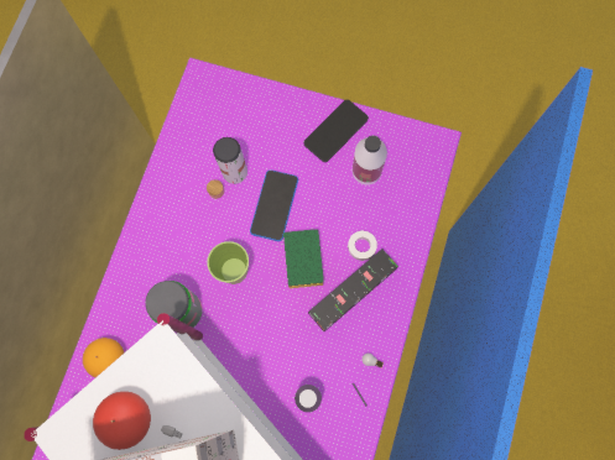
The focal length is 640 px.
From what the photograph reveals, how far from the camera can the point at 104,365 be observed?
1185 millimetres

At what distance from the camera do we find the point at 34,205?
150.5cm

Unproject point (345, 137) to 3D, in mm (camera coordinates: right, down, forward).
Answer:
(81, -195, 1352)

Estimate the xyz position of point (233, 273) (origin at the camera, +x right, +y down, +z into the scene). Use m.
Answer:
(-0.149, 0.088, 1.288)

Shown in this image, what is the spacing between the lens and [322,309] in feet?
4.045

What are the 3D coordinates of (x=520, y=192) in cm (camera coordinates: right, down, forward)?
(40.1, -7.1, 120.6)

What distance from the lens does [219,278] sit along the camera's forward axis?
3.974 ft

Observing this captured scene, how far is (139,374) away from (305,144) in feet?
2.001

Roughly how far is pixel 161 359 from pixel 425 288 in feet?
4.027

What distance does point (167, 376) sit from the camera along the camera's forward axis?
95.8 cm

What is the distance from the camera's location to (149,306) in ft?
3.734

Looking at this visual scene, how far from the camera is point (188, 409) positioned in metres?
0.945

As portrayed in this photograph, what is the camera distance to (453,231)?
1.970 metres

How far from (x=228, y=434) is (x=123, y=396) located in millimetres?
158

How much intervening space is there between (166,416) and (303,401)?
0.259 metres

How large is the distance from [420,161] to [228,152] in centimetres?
40.9

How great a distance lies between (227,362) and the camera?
4.096 ft

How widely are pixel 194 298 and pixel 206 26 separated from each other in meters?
1.387
